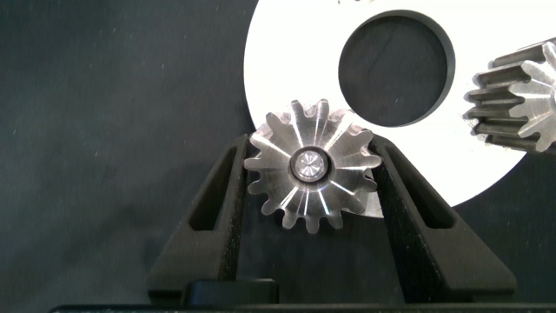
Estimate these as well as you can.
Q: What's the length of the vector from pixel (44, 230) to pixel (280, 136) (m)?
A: 0.167m
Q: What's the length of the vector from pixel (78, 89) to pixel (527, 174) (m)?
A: 0.233m
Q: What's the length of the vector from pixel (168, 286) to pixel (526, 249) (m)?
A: 0.163m
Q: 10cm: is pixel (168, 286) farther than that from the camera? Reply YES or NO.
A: NO
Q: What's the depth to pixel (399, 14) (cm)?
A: 12.7cm
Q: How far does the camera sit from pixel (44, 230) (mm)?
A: 170mm
